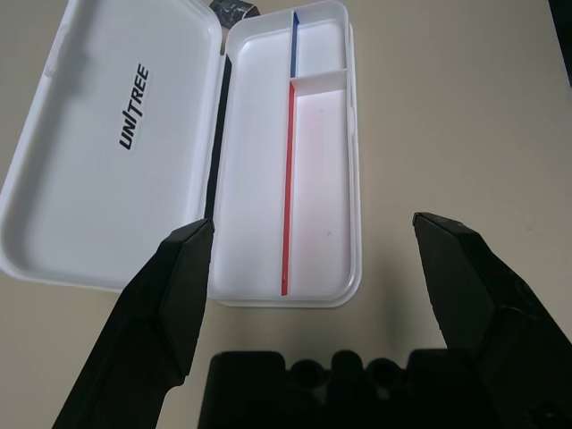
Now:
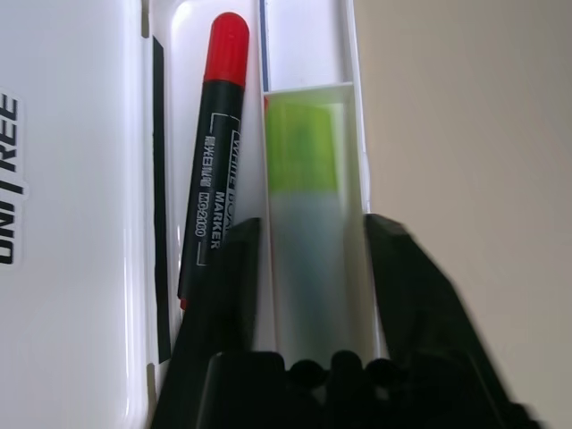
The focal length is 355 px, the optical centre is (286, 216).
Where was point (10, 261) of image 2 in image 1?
[129, 147]
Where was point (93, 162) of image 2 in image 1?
[181, 114]
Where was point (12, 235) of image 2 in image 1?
[132, 135]
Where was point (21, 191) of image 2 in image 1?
[141, 115]
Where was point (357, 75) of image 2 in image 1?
[352, 66]
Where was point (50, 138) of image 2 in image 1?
[161, 93]
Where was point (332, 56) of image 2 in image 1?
[337, 61]
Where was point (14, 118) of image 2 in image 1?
[145, 78]
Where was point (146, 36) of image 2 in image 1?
[222, 54]
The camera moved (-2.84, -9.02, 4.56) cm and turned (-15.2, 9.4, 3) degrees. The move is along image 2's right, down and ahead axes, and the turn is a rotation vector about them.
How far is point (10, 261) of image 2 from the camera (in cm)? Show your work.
In image 1: (129, 147)
Lens distortion: small
With the camera's turn undone = (129, 147) rotated by (15.2, -9.4, -3) degrees = (26, 40)
Parallax in y = 40 - 261 = -221 px
Pixels from centre = 40 - 216 = -176 px
Depth = (focal length * move down - pixels from centre * move ahead) / parallax = (355 * (-9.02) - (-176) * 4.56) / (-221) = (-3202.1 - (-802.56)) / (-221) = -2399.54 / (-221) = 10.9 cm
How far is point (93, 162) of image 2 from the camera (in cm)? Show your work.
In image 1: (181, 114)
Lens distortion: small
With the camera's turn undone = (181, 114) rotated by (15.2, -9.4, -3) degrees = (86, -3)
Parallax in y = -3 - 162 = -165 px
Pixels from centre = -3 - 216 = -219 px
Depth = (focal length * move down - pixels from centre * move ahead) / parallax = (355 * (-9.02) - (-219) * 4.56) / (-165) = (-3202.1 - (-998.64)) / (-165) = -2203.46 / (-165) = 13.4 cm
